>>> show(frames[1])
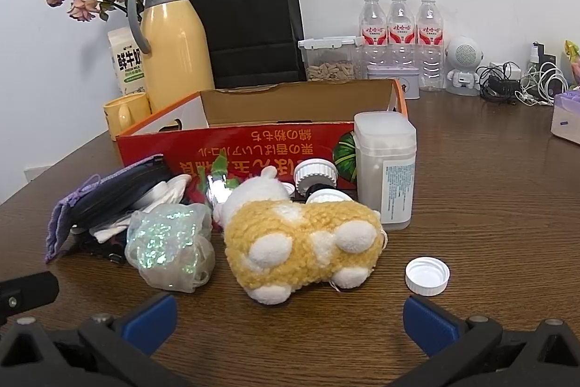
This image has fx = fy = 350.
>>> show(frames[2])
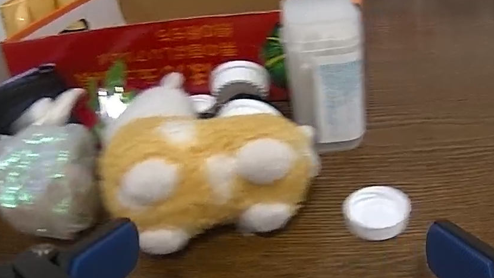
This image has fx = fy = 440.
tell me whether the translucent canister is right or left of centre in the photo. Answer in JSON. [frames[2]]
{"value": "right"}
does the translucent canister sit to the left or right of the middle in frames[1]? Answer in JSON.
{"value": "right"}
